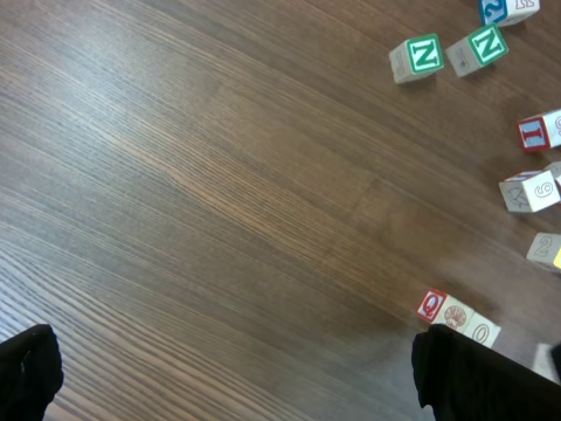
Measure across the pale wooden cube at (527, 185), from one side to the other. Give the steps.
Actual size ≈ 3.6 cm
Opposite edges: (523, 172), (536, 211)
Size in pixels = √((536 − 523)² + (211 − 172)²) = 41 px
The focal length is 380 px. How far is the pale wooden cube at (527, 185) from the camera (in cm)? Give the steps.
Distance = focal length × actual size / size in pixels = 380 × 3.6 / 41 = 33.4 cm
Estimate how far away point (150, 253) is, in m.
0.336
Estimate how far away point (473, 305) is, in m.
0.364
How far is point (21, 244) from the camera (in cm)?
32.7
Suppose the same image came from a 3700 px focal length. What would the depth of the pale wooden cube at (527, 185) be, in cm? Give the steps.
Distance = focal length × actual size / size in pixels = 3700 × 3.6 / 41 = 324.9 cm
